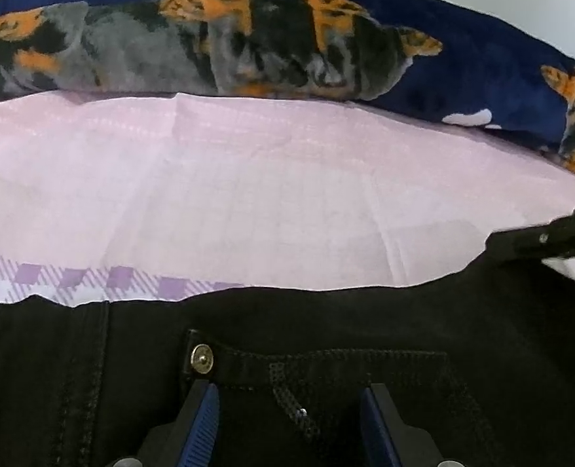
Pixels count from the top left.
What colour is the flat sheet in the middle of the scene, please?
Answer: The sheet is pale pink.
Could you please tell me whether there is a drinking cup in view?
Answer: No, there isn't.
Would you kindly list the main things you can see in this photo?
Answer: Garment with a pocket, metal button, sheet, patterned fabric, gripper fingers
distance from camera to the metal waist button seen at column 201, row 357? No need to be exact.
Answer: About 125 mm from the camera.
